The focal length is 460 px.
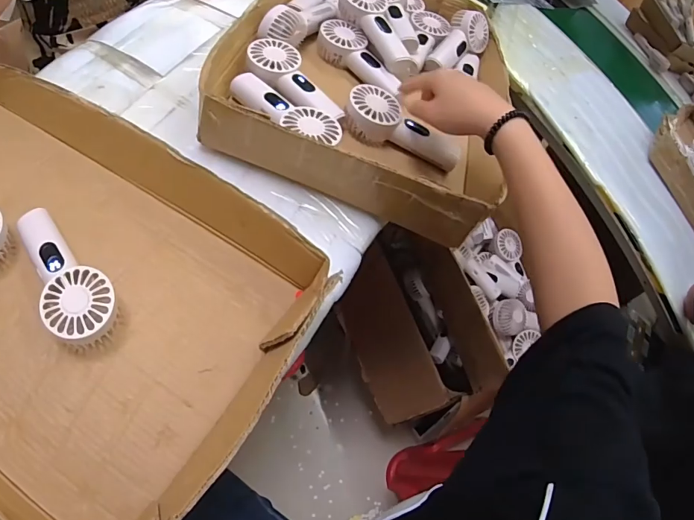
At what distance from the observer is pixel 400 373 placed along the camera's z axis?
88.4cm

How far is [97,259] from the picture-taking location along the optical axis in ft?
1.182

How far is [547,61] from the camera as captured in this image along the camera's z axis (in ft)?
2.518

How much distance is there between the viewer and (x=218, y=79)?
44.9cm

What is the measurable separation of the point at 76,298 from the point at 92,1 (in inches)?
23.36

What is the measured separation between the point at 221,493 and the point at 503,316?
0.551m

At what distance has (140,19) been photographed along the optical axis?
0.522 meters

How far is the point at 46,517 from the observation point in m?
0.253

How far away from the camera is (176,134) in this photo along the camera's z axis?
0.451 m

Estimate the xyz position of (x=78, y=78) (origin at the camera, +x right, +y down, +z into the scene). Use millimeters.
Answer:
(-309, -228, 453)

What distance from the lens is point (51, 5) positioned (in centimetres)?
54.6

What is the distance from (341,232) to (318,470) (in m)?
0.802

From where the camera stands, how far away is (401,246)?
92.7cm

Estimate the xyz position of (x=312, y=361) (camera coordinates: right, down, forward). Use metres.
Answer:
(-0.082, 0.256, 1.146)

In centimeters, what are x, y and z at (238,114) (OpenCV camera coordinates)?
(-9.3, -13.3, 39.4)
